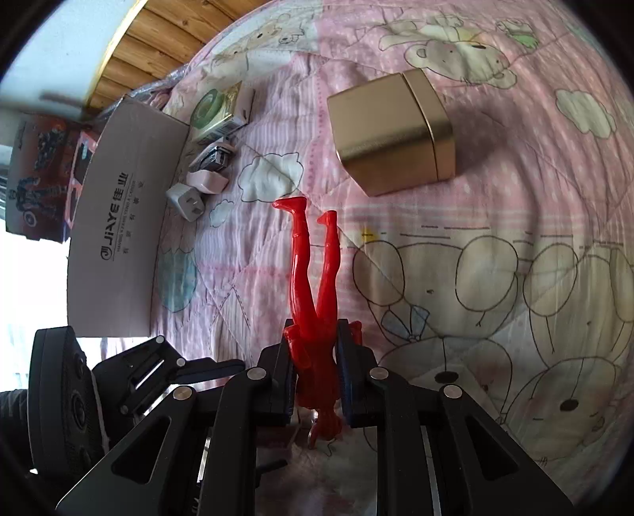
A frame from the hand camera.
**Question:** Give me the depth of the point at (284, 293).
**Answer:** 157 mm

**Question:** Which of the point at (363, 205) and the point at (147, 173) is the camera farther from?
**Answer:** The point at (147, 173)

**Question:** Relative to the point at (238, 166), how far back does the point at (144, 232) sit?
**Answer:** 54 mm

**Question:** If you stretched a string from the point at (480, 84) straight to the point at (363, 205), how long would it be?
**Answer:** 122 mm

